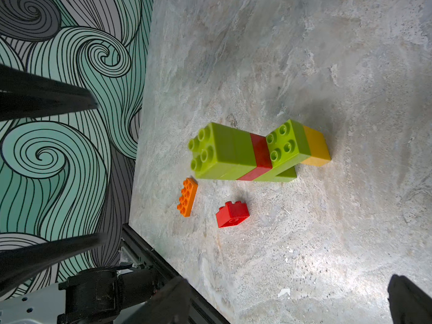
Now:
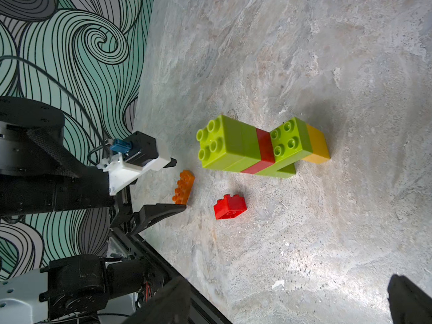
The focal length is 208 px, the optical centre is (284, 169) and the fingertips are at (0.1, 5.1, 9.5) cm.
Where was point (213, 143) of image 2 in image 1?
[204, 153]
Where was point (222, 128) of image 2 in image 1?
[213, 136]
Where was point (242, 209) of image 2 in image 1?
[244, 215]
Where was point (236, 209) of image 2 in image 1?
[239, 216]
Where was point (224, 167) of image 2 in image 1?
[218, 176]
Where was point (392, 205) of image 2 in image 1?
[399, 207]
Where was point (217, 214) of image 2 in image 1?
[220, 221]
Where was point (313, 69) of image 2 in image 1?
[310, 67]
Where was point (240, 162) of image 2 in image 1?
[234, 170]
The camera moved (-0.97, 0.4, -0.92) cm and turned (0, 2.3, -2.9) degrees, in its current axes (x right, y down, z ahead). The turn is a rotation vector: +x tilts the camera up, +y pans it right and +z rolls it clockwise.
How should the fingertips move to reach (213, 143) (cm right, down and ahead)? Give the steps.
Same point in image 1: (204, 153)
Lens distortion: small
Without the rotation = (204, 153) rotated by (0, -2.3, 2.9) degrees = (195, 148)
Disparity in x = 195 − 213 = -18 px
Pixels from centre = 195 − 284 = -89 px
Depth = (focal length × move right − pixels from centre × move ahead) ÷ disparity = (208 × (-0.97) − (-89) × (-0.92)) ÷ (-18) = (-201.76 − 81.88) ÷ (-18) = -283.64 ÷ (-18) = 15.8 cm
Right of the camera = (x − centre x) × depth ÷ focal length = (213 − 284) × 15.8 ÷ 208 = -5.4 cm
Down from the camera = (y − centre y) × depth ÷ focal length = (143 − 169) × 15.8 ÷ 208 = -2.0 cm
From the fingertips = (right, down, depth) − fingertips = (-5.4, -2.0, 15.8) − (0.1, 5.1, 9.5) = (-5.5, -7.1, 6.3) cm
Would closing now pinch that exact spot? no
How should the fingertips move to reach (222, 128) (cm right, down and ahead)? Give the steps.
Same point in image 1: (213, 136)
Lens distortion: small
Without the rotation = (213, 136) rotated by (0, -2.3, 2.9) degrees = (205, 132)
Disparity in x = 205 − 222 = -17 px
Pixels from centre = 205 − 284 = -79 px
Depth = (focal length × move right − pixels from centre × move ahead) ÷ disparity = (208 × (-0.97) − (-79) × (-0.92)) ÷ (-17) = (-201.76 − 72.68) ÷ (-17) = -274.44 ÷ (-17) = 16.1 cm
Right of the camera ≈ -4.9 cm
Down from the camera ≈ -3.0 cm
From the fingertips = (right, down, depth) − fingertips = (-4.9, -3.0, 16.1) − (0.1, 5.1, 9.5) = (-5.0, -8.1, 6.6) cm
Would closing now pinch that exact spot? no
